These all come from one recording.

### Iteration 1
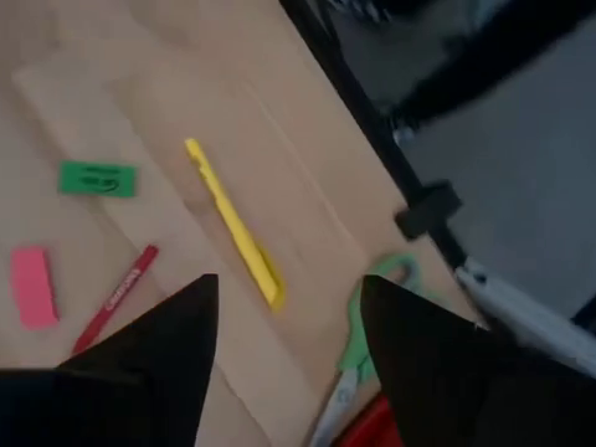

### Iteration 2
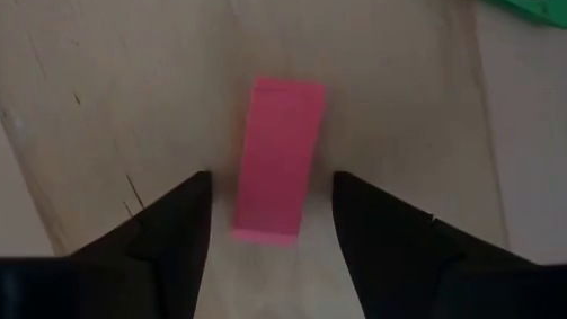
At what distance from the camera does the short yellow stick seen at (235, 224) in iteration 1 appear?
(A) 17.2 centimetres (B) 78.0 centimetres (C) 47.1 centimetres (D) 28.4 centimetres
D

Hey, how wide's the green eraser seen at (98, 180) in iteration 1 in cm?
2.1 centimetres

